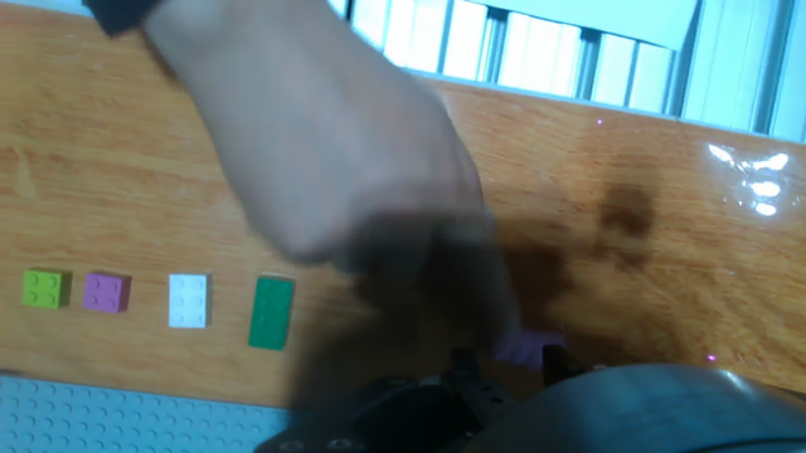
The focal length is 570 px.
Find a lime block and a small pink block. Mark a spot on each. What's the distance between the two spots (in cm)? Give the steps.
Lime block: at (45, 288), depth ~ 25.5 cm
Small pink block: at (529, 346), depth ~ 27.8 cm
Difference in the image plane ~ 22.3 cm
Depth difference = 27.8 - 25.5 = 2.3 cm
Straight-line distance = sqrt(difference in the image plane**2 + depth difference**2) = sqrt(22.3**2 + 2.3**2) = 22.4 cm
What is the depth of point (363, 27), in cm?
26.4
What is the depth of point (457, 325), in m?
0.275
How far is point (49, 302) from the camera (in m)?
0.254
